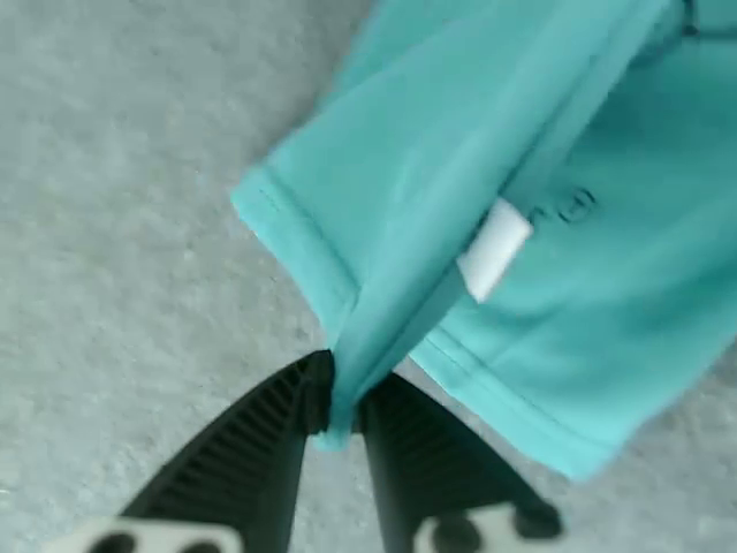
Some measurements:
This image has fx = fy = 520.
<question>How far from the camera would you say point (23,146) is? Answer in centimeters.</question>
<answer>25.6</answer>
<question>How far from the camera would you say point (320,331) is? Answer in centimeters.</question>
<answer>21.9</answer>
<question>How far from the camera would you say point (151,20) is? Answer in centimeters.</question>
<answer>21.6</answer>
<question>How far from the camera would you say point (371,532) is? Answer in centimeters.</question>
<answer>23.1</answer>
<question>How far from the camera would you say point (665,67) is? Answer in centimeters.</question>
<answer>14.3</answer>
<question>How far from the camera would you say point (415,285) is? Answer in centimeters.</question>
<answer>11.8</answer>
